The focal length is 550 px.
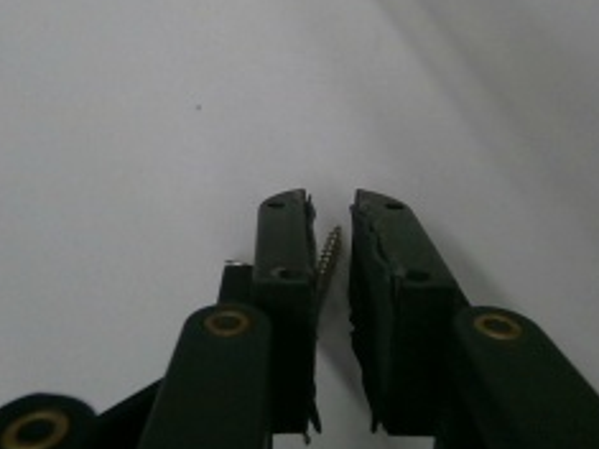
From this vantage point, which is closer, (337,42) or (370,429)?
(370,429)

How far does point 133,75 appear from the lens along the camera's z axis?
133 millimetres

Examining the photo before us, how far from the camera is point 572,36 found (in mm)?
125

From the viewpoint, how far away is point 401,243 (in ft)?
0.273

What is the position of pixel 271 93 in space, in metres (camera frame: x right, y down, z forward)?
(-0.007, -0.031, 0.129)

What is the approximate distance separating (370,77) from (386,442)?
3.08 inches

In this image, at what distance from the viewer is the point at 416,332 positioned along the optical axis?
2.96 inches

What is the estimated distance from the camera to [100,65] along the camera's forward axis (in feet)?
0.441

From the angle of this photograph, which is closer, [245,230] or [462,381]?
[462,381]

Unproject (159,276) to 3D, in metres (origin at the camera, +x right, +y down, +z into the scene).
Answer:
(-0.031, 0.012, 0.122)

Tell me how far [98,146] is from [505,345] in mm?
101

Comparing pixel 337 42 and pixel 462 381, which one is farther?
pixel 337 42

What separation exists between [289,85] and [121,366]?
2.89 inches

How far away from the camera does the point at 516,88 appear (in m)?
0.124

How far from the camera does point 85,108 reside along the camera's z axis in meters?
0.132

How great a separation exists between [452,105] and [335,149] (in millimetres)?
28

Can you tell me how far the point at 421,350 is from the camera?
0.248 feet

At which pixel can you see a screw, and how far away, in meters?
[327,253], 0.100 meters
